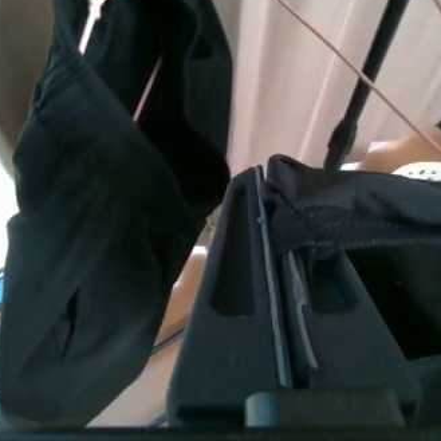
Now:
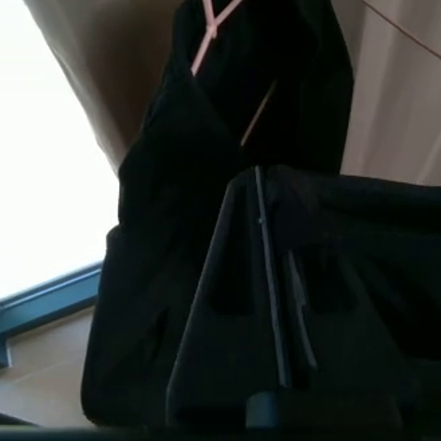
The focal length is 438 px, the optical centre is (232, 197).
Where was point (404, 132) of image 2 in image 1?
[282, 109]
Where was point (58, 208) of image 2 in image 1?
out of view
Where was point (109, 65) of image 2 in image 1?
out of view
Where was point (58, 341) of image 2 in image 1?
out of view
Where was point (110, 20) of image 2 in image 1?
out of view
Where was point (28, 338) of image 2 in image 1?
out of view
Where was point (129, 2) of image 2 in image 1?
out of view
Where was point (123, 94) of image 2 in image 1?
out of view
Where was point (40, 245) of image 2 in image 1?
out of view
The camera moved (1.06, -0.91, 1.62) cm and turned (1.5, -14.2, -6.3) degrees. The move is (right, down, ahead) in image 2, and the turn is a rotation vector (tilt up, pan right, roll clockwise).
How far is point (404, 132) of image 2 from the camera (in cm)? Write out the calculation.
Match in image 1: (282, 109)
Lens distortion: small
With the camera's turn undone = (282, 109) rotated by (-1.5, 14.2, 6.3) degrees = (406, 128)
Disparity in y = 128 - 132 = -4 px, too small to triangulate
Depth ≈ 84.3 cm
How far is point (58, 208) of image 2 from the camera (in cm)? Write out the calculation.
Match in image 1: out of view, so can't triangulate
Depth ≈ 104.3 cm
